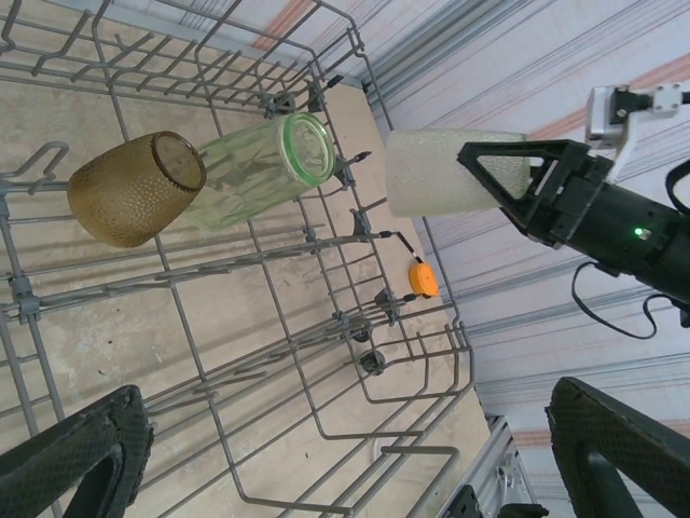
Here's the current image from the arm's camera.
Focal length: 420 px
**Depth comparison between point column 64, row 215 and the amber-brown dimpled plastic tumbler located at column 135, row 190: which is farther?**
Point column 64, row 215.

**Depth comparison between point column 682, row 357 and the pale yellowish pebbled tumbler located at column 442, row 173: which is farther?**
Point column 682, row 357.

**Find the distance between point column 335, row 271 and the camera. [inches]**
23.5 in.

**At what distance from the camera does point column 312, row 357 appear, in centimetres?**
51.2 cm.

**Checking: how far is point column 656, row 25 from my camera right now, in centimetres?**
60.9 cm.

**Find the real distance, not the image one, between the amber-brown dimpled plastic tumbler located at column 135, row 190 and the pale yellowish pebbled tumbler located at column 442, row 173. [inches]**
9.2 in.

